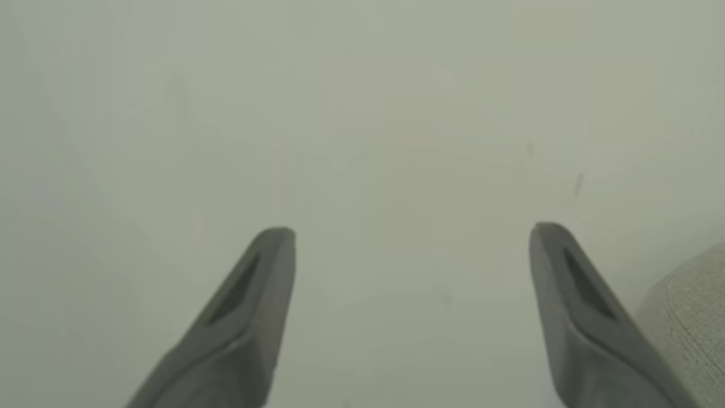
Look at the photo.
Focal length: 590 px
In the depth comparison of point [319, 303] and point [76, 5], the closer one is point [76, 5].
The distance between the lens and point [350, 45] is 39.8 centimetres.
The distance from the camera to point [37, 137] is 43.1 centimetres.
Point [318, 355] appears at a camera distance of 48.8 centimetres.
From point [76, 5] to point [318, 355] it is 30.5 centimetres.
